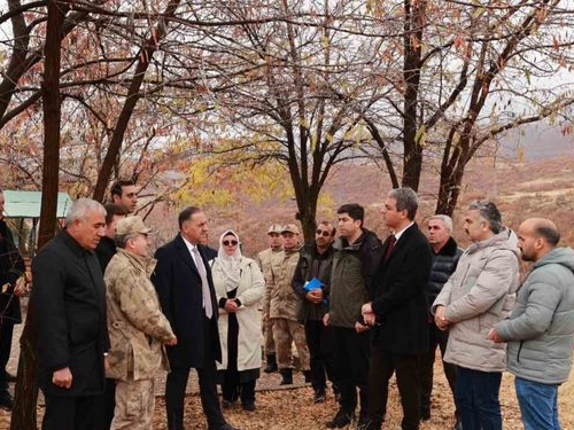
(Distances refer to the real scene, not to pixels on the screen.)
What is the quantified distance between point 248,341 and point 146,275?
7.44ft

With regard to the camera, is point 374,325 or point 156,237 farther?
point 156,237

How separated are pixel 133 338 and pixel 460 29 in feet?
10.6

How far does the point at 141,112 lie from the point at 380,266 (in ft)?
11.7

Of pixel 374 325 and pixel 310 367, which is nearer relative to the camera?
pixel 374 325

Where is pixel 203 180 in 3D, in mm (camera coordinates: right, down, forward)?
(-1506, -623, 12763)

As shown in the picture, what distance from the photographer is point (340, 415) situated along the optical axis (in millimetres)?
6327

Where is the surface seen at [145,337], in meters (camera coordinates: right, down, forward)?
(-1.02, 0.88, 5.06)

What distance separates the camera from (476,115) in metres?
7.86

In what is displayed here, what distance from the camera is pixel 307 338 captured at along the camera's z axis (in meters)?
7.44

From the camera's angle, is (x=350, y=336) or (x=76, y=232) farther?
(x=350, y=336)

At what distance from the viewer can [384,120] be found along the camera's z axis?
298 inches

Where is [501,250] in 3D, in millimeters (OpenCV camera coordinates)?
(1477, 246, 4895)

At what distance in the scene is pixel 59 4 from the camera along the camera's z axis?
4.84 meters

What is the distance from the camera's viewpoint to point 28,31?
583 centimetres

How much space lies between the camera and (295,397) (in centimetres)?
756

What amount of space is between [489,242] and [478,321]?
56cm

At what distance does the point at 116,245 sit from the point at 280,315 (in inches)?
133

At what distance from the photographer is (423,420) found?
6.70m

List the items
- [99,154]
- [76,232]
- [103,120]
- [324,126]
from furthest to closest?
[99,154]
[324,126]
[103,120]
[76,232]

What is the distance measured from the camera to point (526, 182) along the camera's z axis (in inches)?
2326

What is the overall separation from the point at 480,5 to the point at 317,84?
135 cm

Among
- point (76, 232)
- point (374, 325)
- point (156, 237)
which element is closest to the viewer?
point (76, 232)
